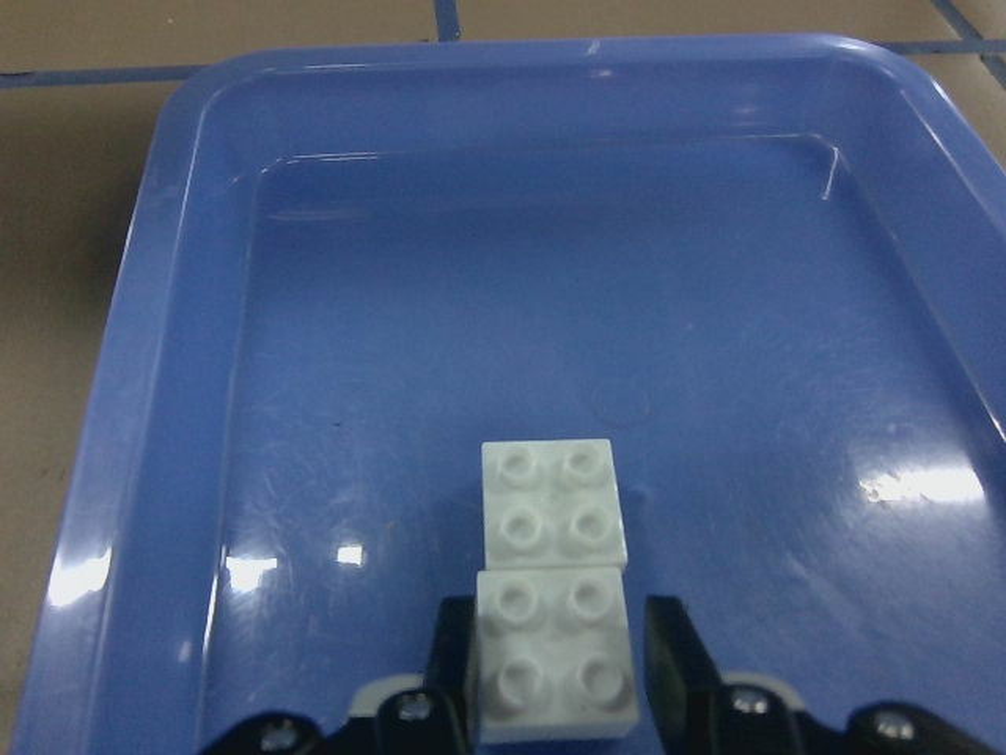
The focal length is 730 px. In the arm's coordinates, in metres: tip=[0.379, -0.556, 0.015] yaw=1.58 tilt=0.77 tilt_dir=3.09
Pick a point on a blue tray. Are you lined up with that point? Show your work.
Blue tray: at (714, 255)
Where the gripper would land if lowered straight down: (559, 640)
Offset right in the picture ≈ 0.060 m
Offset up in the picture ≈ 0.132 m
Picture right, in the arm's axes = (cos(yaw), sin(yaw)) = (cos(1.58), sin(1.58)) = (-0.009, 1.000)
Picture up, in the arm's axes = (-sin(yaw), cos(yaw)) = (-1.000, -0.009)
Move = offset right * picture right + offset up * picture up = 0.060 * (-0.009, 1.000) + 0.132 * (-1.000, -0.009) = (-0.133, 0.059) m
New position = tip + move = (0.379, -0.556) + (-0.133, 0.059) = (0.246, -0.497) m
Distance to move = sqrt((-0.133)^2 + 0.059^2) = 0.145 m
Lined up (within 0.02 m)? 0.145 >= 0.02, so no
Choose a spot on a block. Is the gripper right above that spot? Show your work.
Block: at (550, 491)
Where the gripper would land if lowered straight down: (559, 640)
Offset right in the picture ≈ -0.002 m
Offset up in the picture ≈ 0.033 m
Picture right, in the arm's axes = (cos(yaw), sin(yaw)) = (cos(1.58), sin(1.58)) = (-0.009, 1.000)
Picture up, in the arm's axes = (-sin(yaw), cos(yaw)) = (-1.000, -0.009)
Move = offset right * picture right + offset up * picture up = -0.002 * (-0.009, 1.000) + 0.033 * (-1.000, -0.009) = (-0.033, -0.002) m
New position = tip + move = (0.379, -0.556) + (-0.033, -0.002) = (0.346, -0.558) m
Distance to move = sqrt((-0.033)^2 + (-0.002)^2) = 0.033 m
Lined up (within 0.02 m)? 0.033 >= 0.02, so no
